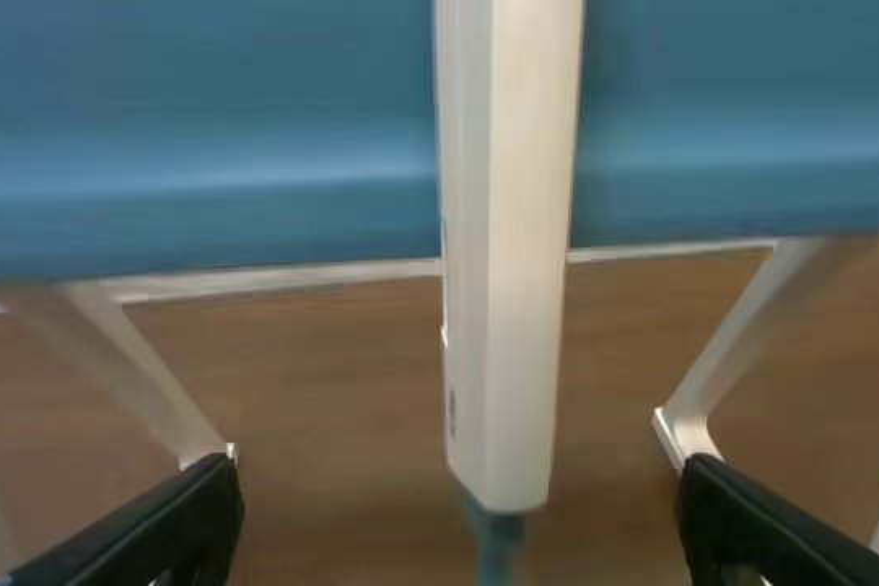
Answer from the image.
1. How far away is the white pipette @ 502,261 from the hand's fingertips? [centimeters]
~3.8 cm
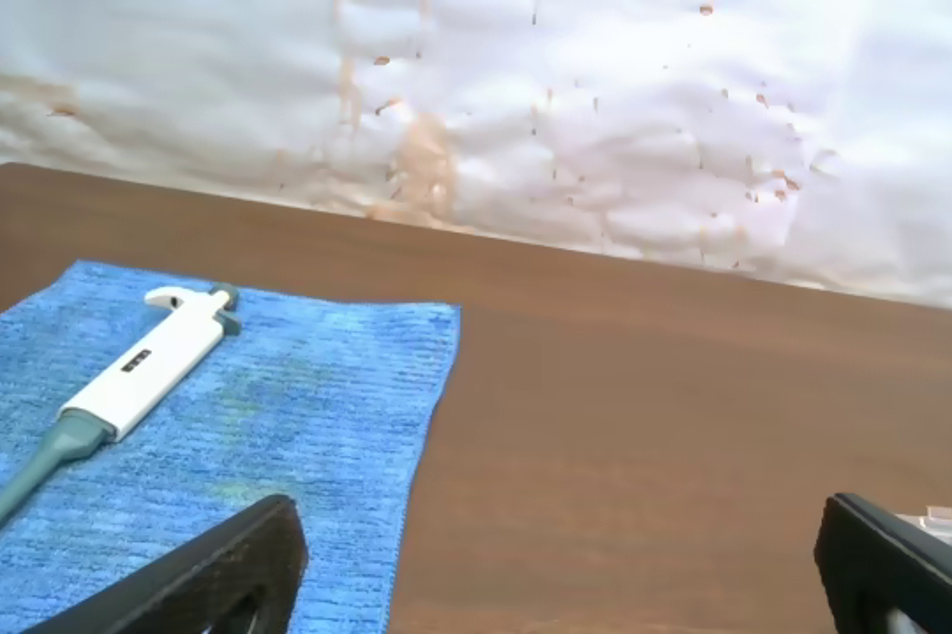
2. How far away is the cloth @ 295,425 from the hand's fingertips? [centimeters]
~28.1 cm
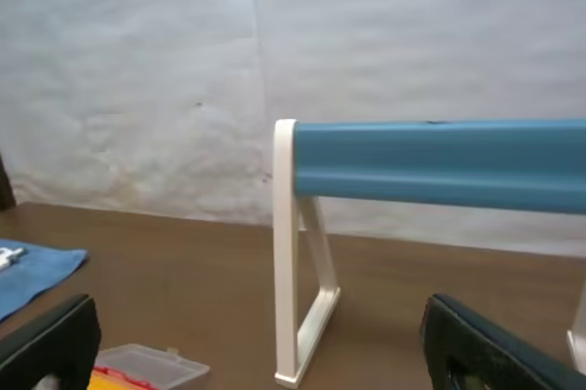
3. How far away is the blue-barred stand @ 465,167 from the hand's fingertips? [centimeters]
~27.7 cm
